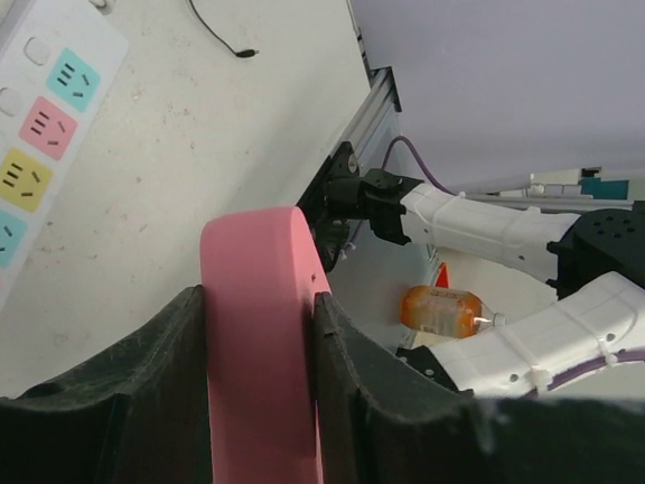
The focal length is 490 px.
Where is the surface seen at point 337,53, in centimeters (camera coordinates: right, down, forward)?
(2.1, -28.3, 73.3)

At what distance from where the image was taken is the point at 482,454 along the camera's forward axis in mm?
35

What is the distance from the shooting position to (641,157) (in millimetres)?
859

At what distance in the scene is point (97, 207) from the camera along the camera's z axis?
398 millimetres

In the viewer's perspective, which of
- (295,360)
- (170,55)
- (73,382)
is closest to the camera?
(73,382)

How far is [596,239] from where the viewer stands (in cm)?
46.6

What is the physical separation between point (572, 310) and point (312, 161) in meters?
0.394

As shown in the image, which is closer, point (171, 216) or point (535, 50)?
point (171, 216)

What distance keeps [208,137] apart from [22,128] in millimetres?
217

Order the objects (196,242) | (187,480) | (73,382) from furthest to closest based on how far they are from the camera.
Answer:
(196,242), (187,480), (73,382)

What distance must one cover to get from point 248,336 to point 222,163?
42.2 centimetres

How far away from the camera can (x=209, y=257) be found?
0.137 meters

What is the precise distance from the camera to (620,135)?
2.750 ft

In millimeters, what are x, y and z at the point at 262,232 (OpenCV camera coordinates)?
(-17, -3, 136)

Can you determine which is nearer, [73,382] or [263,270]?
[73,382]

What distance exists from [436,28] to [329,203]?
347mm

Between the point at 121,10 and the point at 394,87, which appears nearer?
the point at 121,10

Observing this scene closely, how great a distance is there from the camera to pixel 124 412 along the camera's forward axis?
0.063 m

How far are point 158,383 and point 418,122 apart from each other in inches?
36.45

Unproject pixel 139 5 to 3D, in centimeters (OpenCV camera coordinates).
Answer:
(-16.3, -21.1, 41.6)

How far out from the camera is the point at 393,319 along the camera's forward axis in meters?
1.024

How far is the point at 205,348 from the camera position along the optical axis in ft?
0.425

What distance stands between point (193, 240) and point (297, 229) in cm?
38.3
